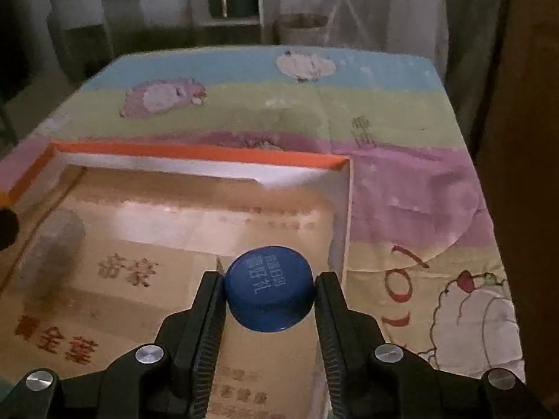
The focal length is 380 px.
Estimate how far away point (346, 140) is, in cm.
36.2
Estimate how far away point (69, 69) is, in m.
1.968
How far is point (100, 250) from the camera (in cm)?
26.6
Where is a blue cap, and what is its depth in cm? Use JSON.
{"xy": [271, 280], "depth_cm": 11.6}
